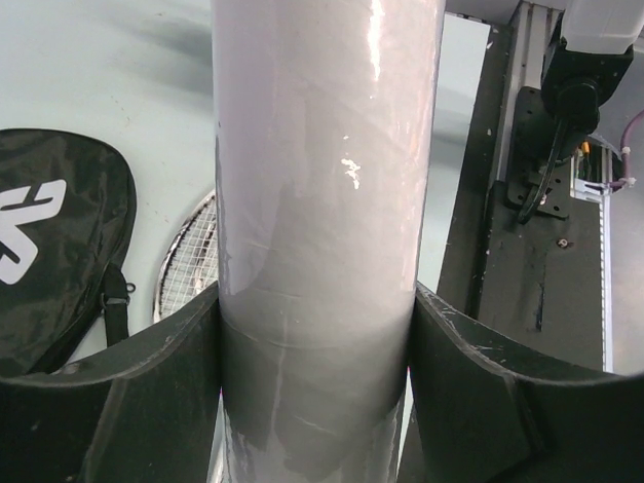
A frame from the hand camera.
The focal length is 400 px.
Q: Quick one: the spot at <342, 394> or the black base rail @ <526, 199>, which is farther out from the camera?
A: the black base rail @ <526, 199>
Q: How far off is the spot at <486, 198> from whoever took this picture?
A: 45.9 centimeters
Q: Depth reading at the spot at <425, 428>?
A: 11.8 centimeters
